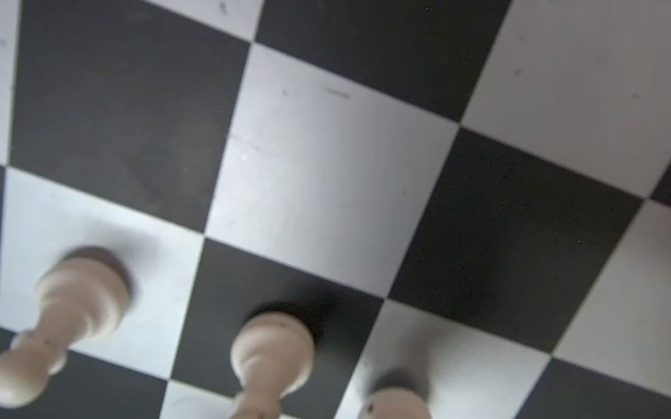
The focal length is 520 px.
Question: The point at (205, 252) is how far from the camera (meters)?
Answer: Maybe 0.101 m.

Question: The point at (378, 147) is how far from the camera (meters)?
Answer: Maybe 0.087 m.

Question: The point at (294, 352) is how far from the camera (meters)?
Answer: Maybe 0.101 m.

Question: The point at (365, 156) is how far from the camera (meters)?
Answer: Maybe 0.088 m.

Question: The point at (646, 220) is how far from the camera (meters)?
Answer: Maybe 0.086 m.

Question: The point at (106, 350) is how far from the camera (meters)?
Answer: Maybe 0.115 m.

